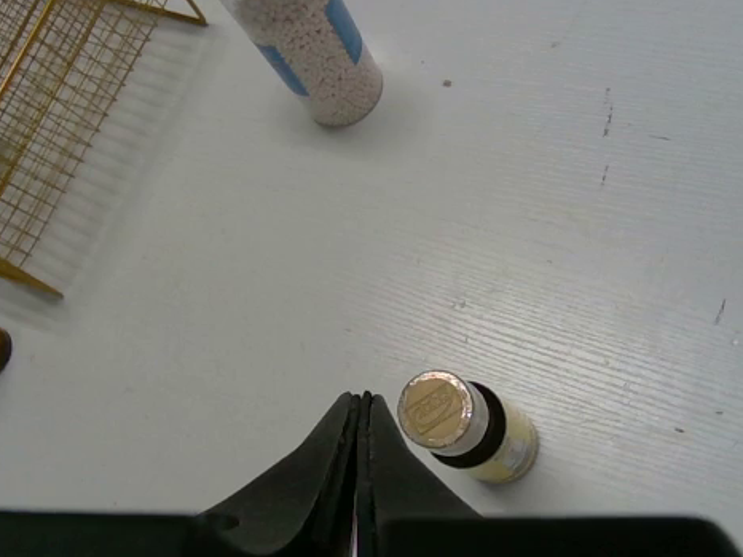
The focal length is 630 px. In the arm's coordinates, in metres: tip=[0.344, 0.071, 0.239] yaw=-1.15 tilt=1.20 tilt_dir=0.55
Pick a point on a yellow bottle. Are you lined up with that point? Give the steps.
Yellow bottle: at (467, 426)
Where the gripper would land if lowered vertically: (442, 450)
Offset right in the image ≈ 0.012 m
Offset up in the image ≈ 0.007 m
Image right, in the arm's axes = (cos(yaw), sin(yaw)) = (cos(-1.15), sin(-1.15)) = (0.408, -0.913)
Image up, in the arm's axes = (-sin(yaw), cos(yaw)) = (0.913, 0.408)
Move = offset right × image right + offset up × image up = 0.012 × (0.408, -0.913) + 0.007 × (0.913, 0.408) = (0.011, -0.008) m
Target = tip + move = (0.344, 0.071) + (0.011, -0.008) = (0.355, 0.063) m
Length of the move = √(0.011² + (-0.008)²) = 0.014 m
Lined up (within 0.02 m)? 0.014 < 0.02, so yes
